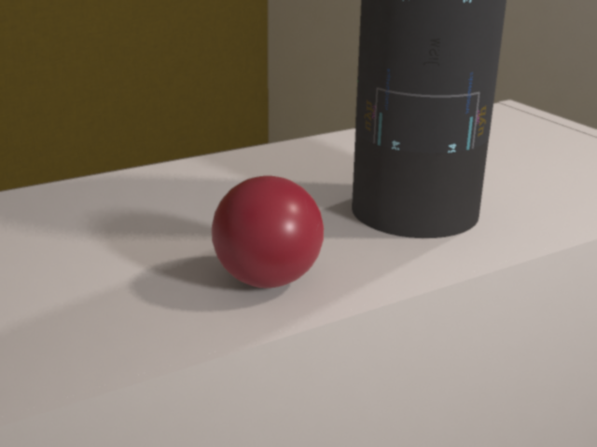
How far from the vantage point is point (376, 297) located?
0.290m

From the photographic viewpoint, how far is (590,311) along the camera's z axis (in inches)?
14.07

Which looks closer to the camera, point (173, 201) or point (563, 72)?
point (173, 201)

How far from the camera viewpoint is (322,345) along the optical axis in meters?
0.276

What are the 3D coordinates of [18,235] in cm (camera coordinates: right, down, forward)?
(-12.3, 0.5, 33.5)

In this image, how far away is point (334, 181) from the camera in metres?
0.396

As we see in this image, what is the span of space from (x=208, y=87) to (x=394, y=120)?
3.400 m

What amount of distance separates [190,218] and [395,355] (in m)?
0.116

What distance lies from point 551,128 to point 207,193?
23.1cm

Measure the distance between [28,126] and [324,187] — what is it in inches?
106.19

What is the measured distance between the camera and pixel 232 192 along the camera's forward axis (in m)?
0.282

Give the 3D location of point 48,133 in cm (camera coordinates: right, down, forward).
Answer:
(-96.3, -34.6, 294.1)

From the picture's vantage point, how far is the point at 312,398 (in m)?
0.284

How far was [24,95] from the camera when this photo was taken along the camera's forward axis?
281.2cm

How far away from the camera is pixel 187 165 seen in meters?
0.414

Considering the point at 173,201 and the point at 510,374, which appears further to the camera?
the point at 173,201

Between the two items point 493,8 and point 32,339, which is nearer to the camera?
point 32,339
